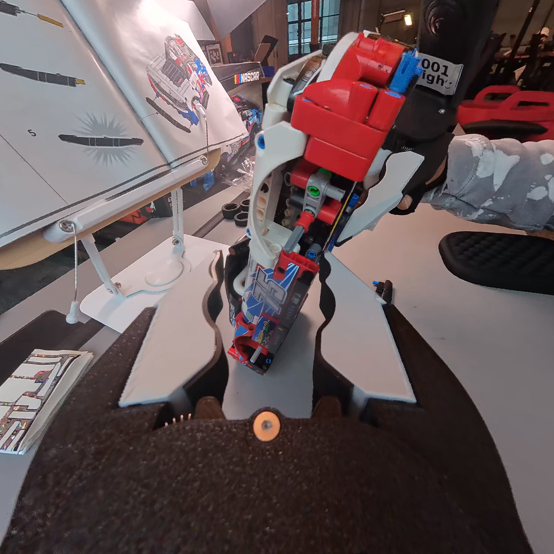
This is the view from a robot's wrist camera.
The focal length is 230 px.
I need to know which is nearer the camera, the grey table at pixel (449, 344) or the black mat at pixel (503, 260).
grey table
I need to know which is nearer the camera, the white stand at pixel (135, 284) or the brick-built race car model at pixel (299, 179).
brick-built race car model
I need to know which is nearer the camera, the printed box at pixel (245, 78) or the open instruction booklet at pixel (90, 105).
open instruction booklet
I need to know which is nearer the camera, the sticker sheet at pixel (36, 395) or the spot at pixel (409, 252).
sticker sheet at pixel (36, 395)
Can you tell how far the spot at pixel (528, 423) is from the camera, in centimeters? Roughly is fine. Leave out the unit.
22
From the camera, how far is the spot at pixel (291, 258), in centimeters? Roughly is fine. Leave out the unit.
14
